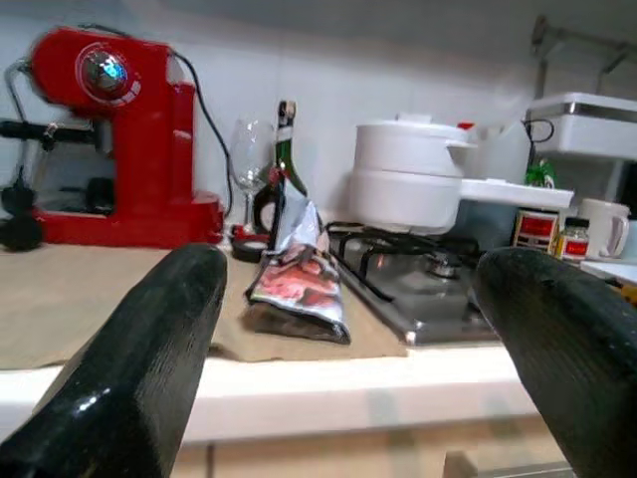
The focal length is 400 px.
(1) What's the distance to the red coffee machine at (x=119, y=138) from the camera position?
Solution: 22.1 in
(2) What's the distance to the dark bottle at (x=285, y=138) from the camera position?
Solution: 28.8 in
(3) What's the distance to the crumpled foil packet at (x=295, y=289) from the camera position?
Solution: 13.8 in
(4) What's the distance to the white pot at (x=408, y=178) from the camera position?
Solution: 25.0 in
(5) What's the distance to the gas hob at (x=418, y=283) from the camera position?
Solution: 18.7 in
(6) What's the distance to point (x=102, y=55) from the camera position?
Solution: 20.7 in
